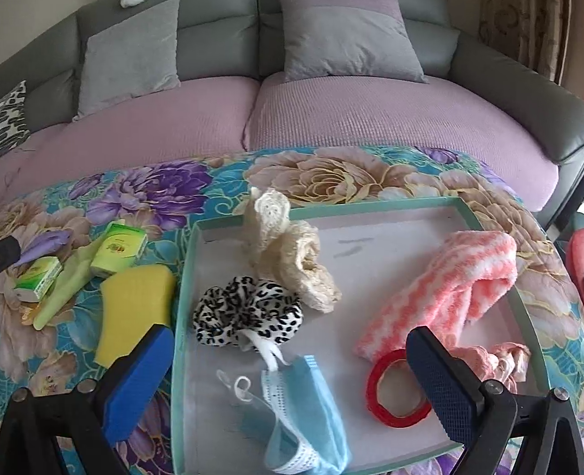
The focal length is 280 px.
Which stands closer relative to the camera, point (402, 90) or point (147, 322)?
point (147, 322)

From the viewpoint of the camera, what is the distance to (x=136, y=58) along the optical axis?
2.103 feet

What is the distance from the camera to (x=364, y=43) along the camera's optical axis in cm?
61.6

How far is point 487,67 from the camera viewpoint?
2.124 feet

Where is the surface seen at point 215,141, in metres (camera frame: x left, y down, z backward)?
(0.140, -0.180, -0.484)

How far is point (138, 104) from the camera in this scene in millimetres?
622

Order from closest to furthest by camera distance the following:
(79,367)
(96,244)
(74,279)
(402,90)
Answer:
(79,367) → (74,279) → (96,244) → (402,90)

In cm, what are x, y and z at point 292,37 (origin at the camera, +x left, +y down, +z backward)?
(-0.3, -56.5, -64.3)

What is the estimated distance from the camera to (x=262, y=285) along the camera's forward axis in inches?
7.79

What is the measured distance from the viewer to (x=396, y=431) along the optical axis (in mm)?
158

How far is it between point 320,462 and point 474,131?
2.054 feet

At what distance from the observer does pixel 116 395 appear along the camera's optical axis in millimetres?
61

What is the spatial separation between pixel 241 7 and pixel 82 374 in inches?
43.42

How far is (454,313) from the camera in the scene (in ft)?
0.61

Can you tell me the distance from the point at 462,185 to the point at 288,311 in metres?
0.31

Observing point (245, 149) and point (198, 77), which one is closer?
point (245, 149)

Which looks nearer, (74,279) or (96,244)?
(74,279)

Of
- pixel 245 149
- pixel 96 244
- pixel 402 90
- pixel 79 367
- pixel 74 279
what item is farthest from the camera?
pixel 402 90

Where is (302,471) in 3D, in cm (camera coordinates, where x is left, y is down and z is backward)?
(-0.6, 12.2, -10.8)

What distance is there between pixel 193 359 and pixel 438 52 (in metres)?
1.15

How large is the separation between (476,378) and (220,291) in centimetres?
18.8

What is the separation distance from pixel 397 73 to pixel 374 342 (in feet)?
2.42

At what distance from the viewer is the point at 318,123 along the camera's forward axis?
1.581ft
